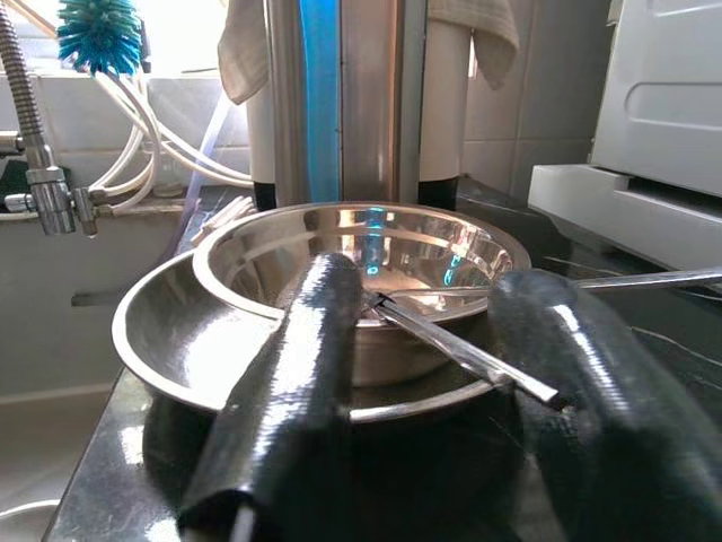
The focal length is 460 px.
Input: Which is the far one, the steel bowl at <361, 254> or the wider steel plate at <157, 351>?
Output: steel bowl
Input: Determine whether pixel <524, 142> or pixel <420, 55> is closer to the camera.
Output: pixel <420, 55>
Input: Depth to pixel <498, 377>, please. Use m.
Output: 0.079
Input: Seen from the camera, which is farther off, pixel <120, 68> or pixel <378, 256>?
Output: pixel <120, 68>
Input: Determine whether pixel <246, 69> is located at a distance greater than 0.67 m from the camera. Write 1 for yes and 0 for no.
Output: 0
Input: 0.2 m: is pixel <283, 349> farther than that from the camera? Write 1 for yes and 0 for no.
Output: 0
